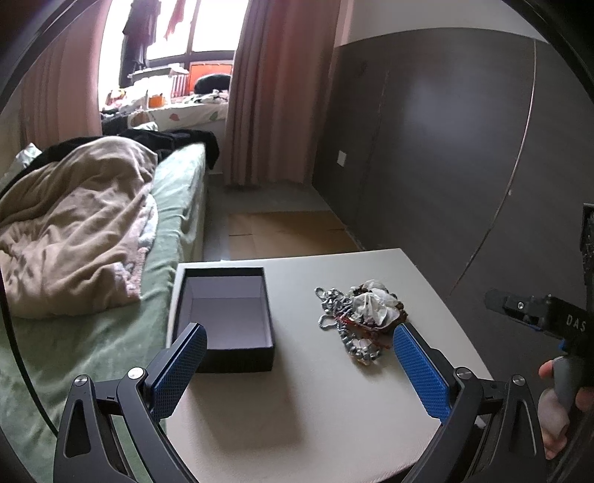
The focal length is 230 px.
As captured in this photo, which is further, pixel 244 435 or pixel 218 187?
pixel 218 187

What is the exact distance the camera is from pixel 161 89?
1407 millimetres

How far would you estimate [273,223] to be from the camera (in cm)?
128.6

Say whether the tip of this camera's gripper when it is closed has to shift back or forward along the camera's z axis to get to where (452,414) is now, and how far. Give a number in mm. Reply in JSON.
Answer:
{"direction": "back", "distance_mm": 87}

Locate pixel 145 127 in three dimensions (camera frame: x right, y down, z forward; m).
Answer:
(-0.881, -0.749, 0.931)

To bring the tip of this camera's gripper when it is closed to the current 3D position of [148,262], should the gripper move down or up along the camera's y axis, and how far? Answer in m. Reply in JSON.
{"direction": "up", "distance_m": 0.027}

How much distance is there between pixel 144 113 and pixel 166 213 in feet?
4.296

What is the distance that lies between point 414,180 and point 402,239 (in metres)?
0.252

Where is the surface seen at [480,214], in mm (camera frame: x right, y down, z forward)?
(548, -131, 519)

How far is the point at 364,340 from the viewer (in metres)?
0.275

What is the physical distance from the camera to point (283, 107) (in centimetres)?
127.0

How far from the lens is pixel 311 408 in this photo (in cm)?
20.4

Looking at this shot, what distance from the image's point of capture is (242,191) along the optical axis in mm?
1549

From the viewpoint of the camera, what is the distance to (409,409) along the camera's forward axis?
204 millimetres

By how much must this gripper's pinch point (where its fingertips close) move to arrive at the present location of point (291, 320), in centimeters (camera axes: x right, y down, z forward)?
(-1.0, 4.8, 16.4)

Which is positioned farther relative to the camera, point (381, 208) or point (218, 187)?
point (218, 187)

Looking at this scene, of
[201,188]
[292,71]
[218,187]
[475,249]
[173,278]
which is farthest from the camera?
[218,187]

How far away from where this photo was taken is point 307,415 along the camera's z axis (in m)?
0.198

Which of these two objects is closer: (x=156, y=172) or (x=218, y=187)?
(x=156, y=172)

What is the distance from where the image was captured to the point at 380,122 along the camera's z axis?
2.956 ft

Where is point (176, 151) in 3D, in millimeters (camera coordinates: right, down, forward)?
(-560, -486, 853)

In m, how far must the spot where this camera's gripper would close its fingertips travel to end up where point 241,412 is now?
0.148

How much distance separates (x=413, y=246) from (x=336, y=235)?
0.512 metres

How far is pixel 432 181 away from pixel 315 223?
758 mm

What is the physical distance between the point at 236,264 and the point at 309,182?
1.515m

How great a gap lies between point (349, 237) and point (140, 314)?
114.6 cm

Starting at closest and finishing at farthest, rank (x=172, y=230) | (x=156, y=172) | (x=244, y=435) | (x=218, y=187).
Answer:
(x=244, y=435) → (x=172, y=230) → (x=156, y=172) → (x=218, y=187)
